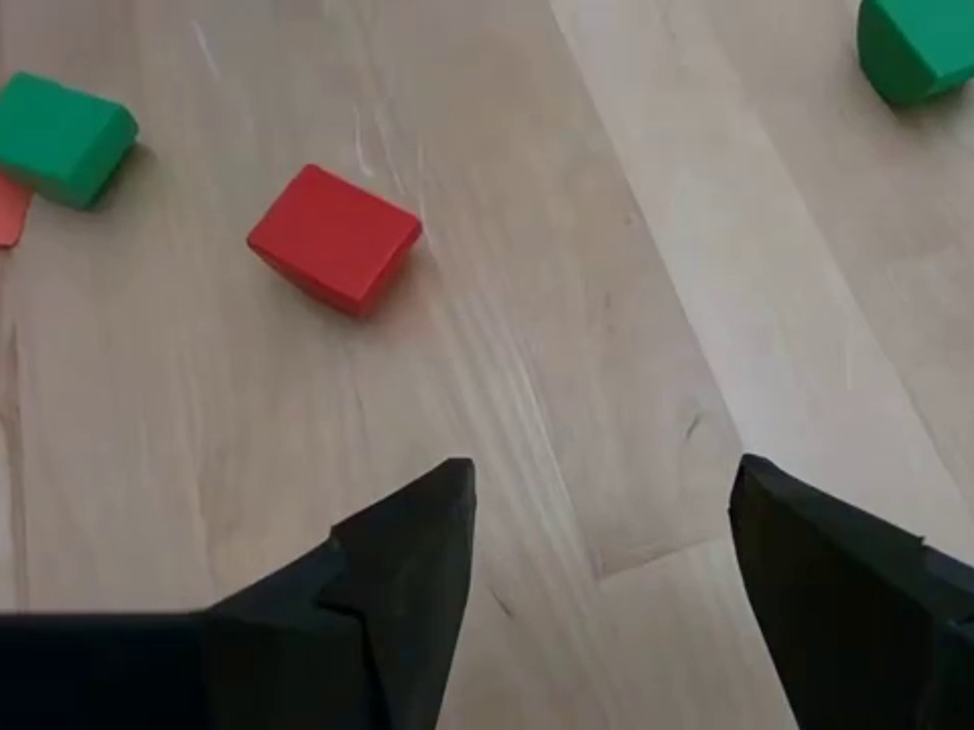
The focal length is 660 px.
**Question:** Sorting detections by x descending, would the green cube at (51, 132) come before or after an object sitting exactly at the image centre?
**Answer:** after

**Question:** If someone pokes the right side of the red cube at (331, 236) from the camera's perspective, does it slide farther or closer with respect to the green cube at (51, 132)?
**Answer:** closer

**Question:** Would a small pan to the left move the red cube at (331, 236) closer to the edge of the picture?
**Answer:** no

